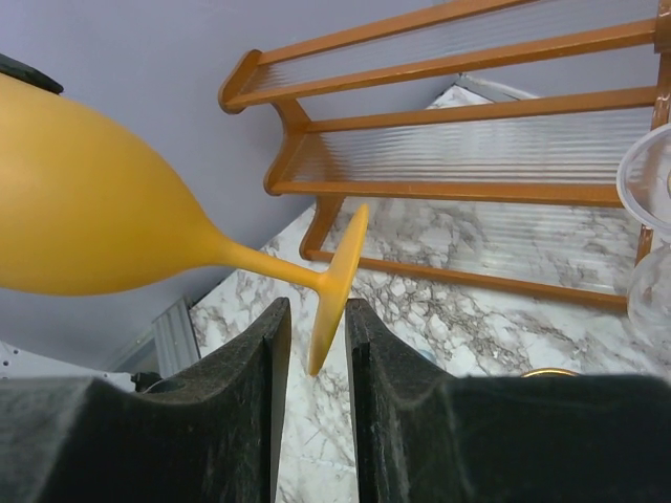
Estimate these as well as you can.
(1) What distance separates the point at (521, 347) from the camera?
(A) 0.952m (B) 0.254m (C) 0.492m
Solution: C
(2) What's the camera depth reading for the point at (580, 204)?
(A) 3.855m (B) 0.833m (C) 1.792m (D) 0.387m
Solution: D
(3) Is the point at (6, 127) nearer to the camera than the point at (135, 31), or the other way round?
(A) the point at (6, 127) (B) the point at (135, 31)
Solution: A
